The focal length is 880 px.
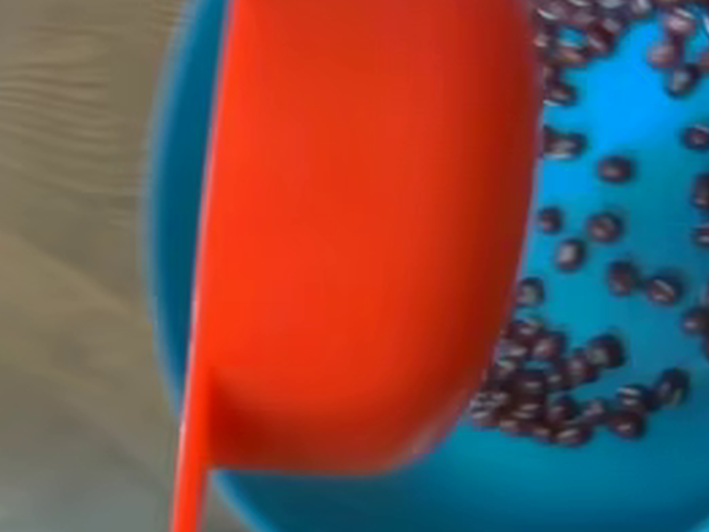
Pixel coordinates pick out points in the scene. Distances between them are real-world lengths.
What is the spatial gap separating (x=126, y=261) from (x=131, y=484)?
0.352 feet

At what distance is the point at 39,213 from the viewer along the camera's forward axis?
492 millimetres

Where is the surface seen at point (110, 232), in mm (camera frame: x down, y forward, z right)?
(-17, 433, -123)

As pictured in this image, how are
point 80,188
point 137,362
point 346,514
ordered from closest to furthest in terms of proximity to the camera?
point 346,514 < point 137,362 < point 80,188

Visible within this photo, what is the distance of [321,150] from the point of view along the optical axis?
0.275 ft

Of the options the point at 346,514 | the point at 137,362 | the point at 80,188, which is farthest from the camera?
the point at 80,188

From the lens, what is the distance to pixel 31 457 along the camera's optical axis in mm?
469

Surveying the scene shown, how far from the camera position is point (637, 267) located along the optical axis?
7.91 inches

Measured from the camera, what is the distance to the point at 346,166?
0.084 meters

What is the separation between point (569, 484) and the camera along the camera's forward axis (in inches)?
7.84

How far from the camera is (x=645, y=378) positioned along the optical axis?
19.8 centimetres

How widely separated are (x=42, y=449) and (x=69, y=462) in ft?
0.107

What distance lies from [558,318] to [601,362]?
0.014 meters

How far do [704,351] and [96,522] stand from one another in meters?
0.320

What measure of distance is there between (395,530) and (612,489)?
4.5cm

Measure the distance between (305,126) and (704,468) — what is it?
0.129m

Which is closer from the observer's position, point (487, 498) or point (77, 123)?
point (487, 498)

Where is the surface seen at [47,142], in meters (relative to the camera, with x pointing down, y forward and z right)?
(-0.072, 0.492, -0.176)

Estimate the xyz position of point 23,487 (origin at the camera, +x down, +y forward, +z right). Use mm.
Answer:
(126, 474, -188)

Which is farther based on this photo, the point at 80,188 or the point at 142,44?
the point at 80,188

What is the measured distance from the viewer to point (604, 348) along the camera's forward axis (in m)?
0.202

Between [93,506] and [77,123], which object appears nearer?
[93,506]

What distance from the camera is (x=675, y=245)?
0.196 metres
